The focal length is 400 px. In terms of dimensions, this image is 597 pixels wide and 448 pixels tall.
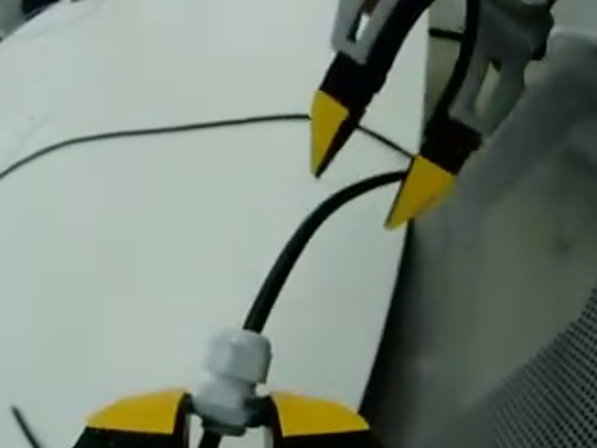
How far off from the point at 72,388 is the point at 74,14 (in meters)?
1.076

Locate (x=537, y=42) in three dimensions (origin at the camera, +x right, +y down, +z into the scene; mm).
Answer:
(99, -69, 126)

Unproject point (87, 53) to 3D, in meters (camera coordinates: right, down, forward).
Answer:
(-0.422, -0.357, 0.685)

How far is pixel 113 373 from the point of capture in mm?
292

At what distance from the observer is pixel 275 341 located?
313 millimetres

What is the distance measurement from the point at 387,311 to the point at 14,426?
343 millimetres

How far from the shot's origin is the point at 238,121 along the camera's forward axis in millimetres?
493

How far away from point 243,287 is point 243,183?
127 mm

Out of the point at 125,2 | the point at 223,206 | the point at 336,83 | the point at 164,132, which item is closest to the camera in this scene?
the point at 336,83

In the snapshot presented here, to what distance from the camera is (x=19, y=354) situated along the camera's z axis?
29.5 cm

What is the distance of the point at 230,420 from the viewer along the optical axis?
10.6 cm

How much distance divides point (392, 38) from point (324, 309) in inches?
8.93

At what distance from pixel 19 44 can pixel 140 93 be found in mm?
646

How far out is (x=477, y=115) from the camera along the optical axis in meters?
0.152

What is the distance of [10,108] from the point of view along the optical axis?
1.912ft

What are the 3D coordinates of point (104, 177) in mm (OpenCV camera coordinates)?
(-233, -56, 441)

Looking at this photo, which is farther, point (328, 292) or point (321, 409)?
point (328, 292)

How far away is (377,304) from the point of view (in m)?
0.331

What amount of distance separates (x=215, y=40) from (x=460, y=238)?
0.560 m

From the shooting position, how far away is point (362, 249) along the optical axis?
1.200ft

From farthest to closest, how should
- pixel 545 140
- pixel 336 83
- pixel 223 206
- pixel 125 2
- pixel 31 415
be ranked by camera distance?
pixel 125 2, pixel 223 206, pixel 31 415, pixel 545 140, pixel 336 83

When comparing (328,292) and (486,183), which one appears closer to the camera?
(486,183)
